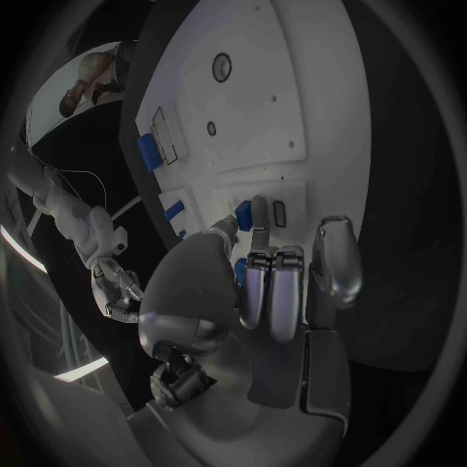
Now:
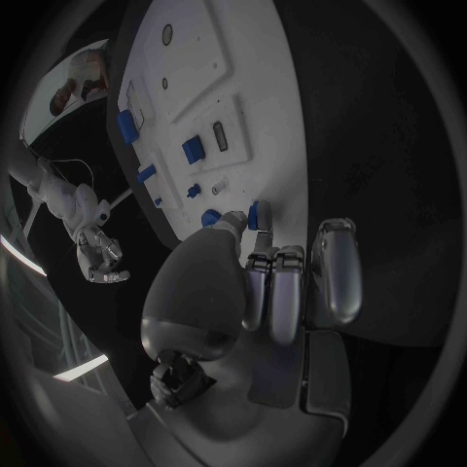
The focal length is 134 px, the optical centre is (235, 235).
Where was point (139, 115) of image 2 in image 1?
[170, 150]
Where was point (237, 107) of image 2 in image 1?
[306, 195]
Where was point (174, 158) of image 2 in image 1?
[210, 203]
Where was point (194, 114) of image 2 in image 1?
[246, 175]
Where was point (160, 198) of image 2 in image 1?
[184, 231]
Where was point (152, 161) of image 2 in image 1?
[180, 197]
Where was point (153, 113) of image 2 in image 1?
[187, 151]
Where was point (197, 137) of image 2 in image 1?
[250, 204]
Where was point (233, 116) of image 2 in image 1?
[301, 204]
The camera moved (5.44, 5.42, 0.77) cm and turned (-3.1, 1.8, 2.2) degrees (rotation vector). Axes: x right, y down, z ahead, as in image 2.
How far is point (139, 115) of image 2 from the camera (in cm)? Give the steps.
In image 1: (170, 150)
Lens distortion: too large to triangulate
Estimated depth: about 15.5 cm
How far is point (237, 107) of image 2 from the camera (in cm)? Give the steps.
In image 1: (306, 195)
Lens distortion: too large to triangulate
Estimated depth: about 9.7 cm
